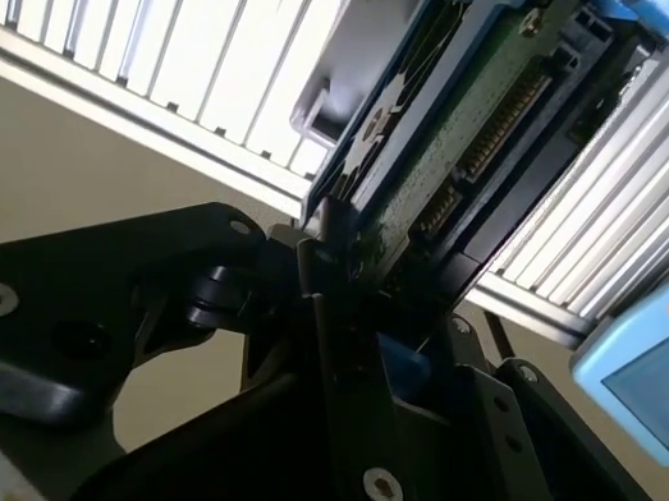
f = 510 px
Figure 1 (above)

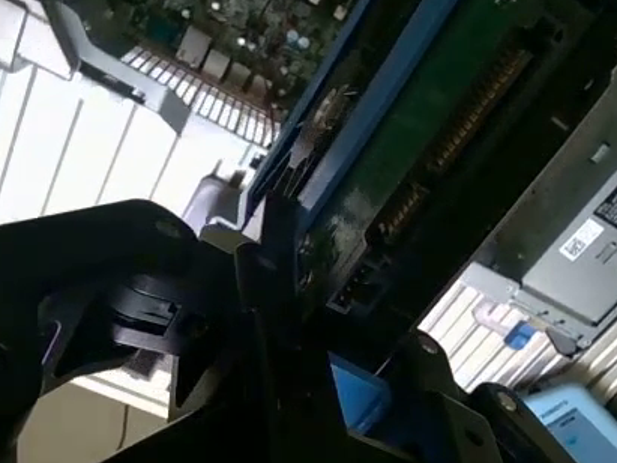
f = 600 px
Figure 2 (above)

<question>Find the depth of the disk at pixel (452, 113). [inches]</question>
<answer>4.3</answer>
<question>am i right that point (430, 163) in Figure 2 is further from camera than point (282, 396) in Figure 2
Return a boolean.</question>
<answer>true</answer>
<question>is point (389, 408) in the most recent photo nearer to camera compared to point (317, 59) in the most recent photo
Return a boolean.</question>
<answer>true</answer>
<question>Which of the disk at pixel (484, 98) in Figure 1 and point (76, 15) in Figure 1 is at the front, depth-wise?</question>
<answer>disk at pixel (484, 98) in Figure 1</answer>
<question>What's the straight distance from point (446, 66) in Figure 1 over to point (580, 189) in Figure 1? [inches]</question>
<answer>13.5</answer>
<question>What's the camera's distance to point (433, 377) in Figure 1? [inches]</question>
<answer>4.6</answer>
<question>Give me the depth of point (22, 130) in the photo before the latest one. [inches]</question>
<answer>50.2</answer>
